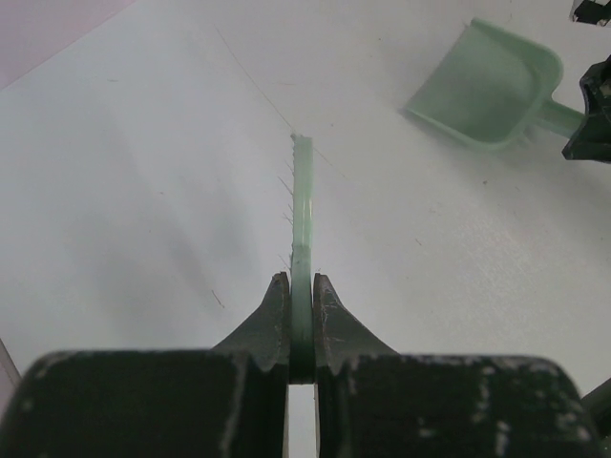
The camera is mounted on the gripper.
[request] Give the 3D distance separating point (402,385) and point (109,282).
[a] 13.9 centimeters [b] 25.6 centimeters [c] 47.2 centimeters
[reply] c
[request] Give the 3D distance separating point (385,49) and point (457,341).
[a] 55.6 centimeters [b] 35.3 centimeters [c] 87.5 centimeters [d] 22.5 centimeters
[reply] b
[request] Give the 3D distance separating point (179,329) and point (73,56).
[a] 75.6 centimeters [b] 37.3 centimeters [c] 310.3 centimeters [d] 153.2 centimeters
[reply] b
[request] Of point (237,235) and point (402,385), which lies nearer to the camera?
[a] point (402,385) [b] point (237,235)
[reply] a
